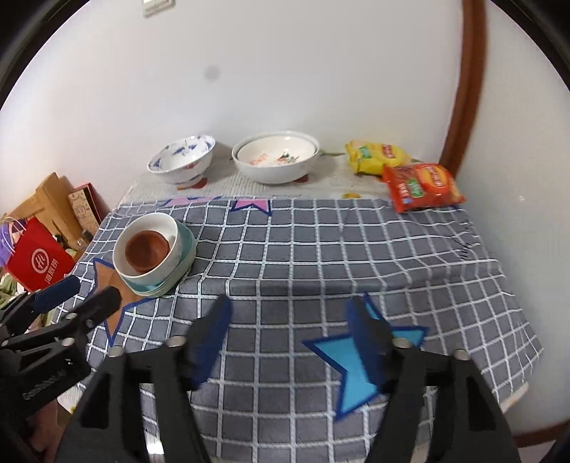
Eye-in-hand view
1. Range to pixel [299, 249]?
35.7 cm.
2. depth from camera for pixel [432, 259]
32.0 cm.
3. From this vantage point, how far off is pixel [275, 139]?
52.8 cm.
4. how far behind pixel [426, 263], depth-wise, is pixel [193, 156]?
22.5 cm.
5. Check whether the distance from the camera to pixel [378, 227] exceeds 90 cm.
No.
6. Determine whether pixel [263, 75] is positioned at a distance of less than 100 cm from the camera.
Yes.
7. Kindly provide the distance between pixel [378, 227] and pixel [193, 156].
50.3 cm.
